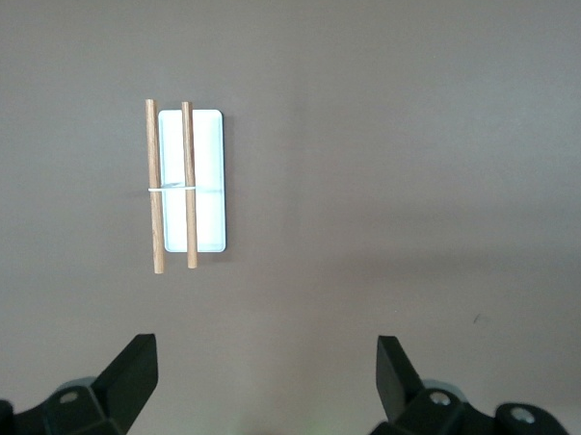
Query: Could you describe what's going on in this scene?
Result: A plain grey surface fills most of the view, with an object made of a pale rounded panel and two wooden sticks sitting toward the upper left. Two black gripper fingers reach in from the bottom corners, and nothing is held between them.
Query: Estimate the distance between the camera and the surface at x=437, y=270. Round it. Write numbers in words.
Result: Sixty-five centimetres.
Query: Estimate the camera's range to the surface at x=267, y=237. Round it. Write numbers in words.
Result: Sixty-four centimetres.
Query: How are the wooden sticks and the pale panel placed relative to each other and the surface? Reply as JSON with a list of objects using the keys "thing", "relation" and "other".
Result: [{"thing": "wooden sticks", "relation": "next to", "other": "pale panel"}, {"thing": "pale panel", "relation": "on", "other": "grey surface"}]
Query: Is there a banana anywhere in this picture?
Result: No, there is no banana in view.
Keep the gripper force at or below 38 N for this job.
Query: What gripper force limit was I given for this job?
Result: The gripper force limit is 38 N.
